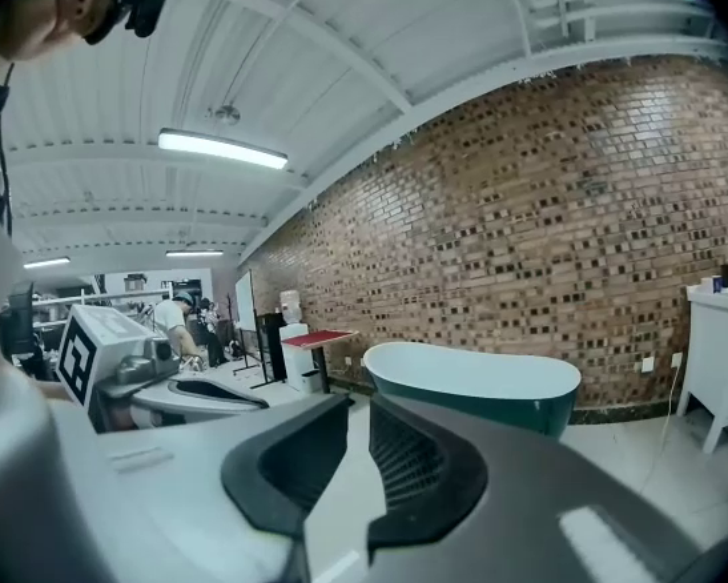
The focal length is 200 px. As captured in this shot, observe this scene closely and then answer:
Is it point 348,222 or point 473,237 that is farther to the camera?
point 348,222

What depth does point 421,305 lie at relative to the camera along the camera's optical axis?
62.46 inches

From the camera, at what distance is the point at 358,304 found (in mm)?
2034

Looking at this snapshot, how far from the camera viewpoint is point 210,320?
11.751 feet

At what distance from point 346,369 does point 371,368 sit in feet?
4.017

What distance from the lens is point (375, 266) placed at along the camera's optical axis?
6.079ft

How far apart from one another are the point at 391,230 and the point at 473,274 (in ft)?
2.521

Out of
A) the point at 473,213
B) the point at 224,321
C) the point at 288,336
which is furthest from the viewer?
the point at 224,321

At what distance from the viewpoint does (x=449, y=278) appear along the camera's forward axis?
1.422 metres

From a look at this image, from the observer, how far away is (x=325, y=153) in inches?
83.57

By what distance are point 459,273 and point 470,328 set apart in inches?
15.76

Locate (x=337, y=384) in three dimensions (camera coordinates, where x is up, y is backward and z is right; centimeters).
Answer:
(-115.8, -235.8, -33.1)

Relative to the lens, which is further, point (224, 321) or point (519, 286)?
point (224, 321)

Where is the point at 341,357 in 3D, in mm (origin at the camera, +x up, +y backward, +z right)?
(-779, -2292, -266)

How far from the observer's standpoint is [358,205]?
1.915m

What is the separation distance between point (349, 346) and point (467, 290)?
1.381 metres

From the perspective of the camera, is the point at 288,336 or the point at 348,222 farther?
the point at 288,336

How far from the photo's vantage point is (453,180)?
131.5cm

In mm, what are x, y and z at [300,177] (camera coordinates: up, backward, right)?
(1533, -2435, -848)

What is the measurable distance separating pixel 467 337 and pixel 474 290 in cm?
34.3

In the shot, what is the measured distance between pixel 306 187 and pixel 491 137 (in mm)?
2194

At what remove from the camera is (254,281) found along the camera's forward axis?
3924 millimetres

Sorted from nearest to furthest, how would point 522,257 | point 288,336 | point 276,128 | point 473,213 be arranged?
point 522,257 → point 473,213 → point 276,128 → point 288,336
